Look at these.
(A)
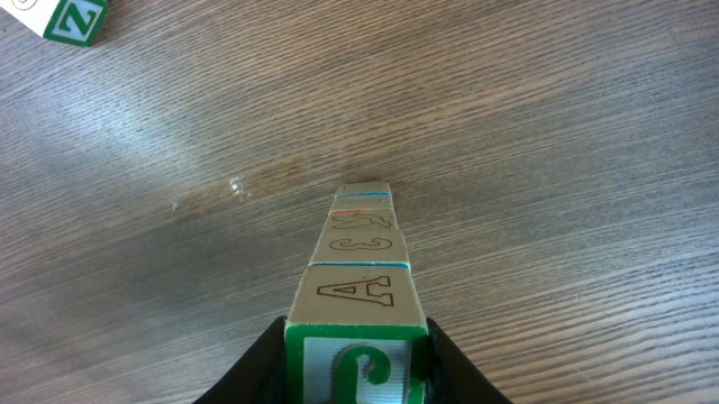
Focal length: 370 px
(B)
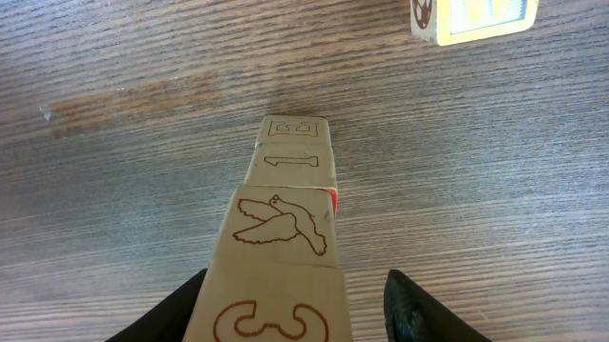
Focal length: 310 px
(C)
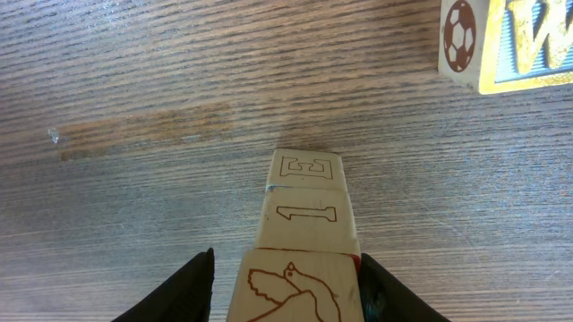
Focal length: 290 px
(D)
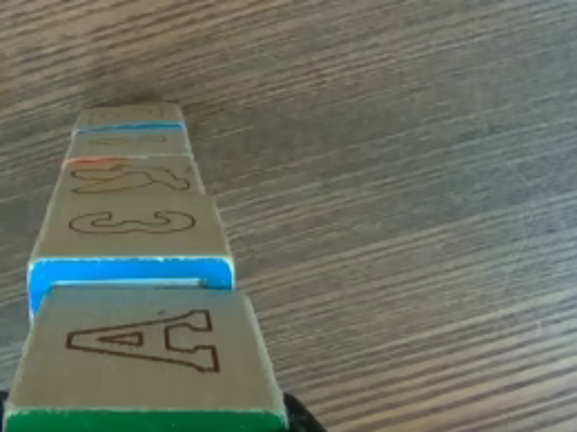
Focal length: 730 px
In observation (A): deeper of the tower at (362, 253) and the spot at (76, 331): The spot at (76, 331)
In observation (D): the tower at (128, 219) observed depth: 11.7 centimeters
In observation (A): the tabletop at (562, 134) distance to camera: 20.9 centimeters
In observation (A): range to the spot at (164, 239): 23.6 centimeters
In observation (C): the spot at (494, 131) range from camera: 12.0 centimeters
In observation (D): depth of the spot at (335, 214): 23.6 centimeters
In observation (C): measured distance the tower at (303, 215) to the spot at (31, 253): 19.3 centimeters
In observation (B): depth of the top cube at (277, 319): 5.8 centimeters
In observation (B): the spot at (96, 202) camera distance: 17.5 centimeters
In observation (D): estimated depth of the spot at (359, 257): 24.3 centimeters
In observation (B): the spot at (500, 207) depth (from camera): 17.2 centimeters
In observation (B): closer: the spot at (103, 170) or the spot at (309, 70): The spot at (309, 70)
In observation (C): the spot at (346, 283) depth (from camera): 7.1 centimeters
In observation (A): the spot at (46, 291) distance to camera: 25.0 centimeters
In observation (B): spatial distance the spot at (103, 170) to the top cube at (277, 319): 15.0 centimeters
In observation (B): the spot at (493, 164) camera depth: 15.8 centimeters
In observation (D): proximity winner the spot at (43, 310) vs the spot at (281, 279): The spot at (43, 310)
